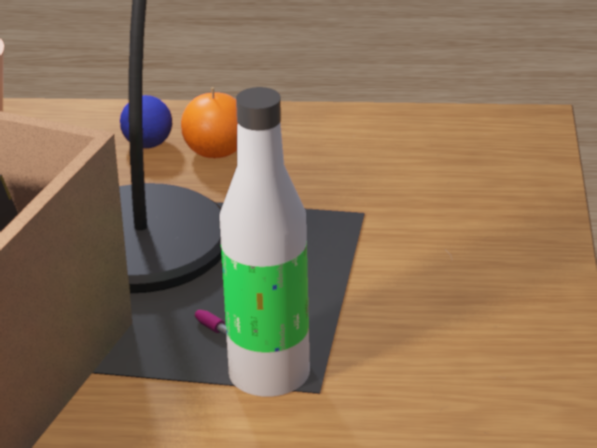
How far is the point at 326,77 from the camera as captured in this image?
3.10 m

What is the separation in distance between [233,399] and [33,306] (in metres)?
0.17

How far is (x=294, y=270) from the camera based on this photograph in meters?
1.15

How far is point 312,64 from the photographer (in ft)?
10.31

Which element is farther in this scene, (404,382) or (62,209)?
(404,382)

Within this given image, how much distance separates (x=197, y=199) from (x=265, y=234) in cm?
27.8

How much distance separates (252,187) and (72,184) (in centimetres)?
12.7

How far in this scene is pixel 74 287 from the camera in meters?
1.17

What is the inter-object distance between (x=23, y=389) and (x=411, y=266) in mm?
358

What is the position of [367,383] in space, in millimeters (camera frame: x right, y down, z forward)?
(51, 117, 1214)

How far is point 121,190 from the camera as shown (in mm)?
1409

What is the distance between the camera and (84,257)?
3.870 ft

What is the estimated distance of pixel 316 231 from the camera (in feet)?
4.53

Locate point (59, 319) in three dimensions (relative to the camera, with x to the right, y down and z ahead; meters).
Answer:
(-0.169, 0.067, 1.161)

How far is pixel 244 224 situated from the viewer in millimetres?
1126

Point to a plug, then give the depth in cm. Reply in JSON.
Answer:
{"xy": [211, 321], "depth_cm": 126.3}

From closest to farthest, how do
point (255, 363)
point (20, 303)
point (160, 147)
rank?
point (20, 303) → point (255, 363) → point (160, 147)

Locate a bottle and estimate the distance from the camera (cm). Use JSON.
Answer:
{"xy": [264, 257], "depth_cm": 113.4}

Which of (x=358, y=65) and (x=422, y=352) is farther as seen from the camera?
(x=358, y=65)
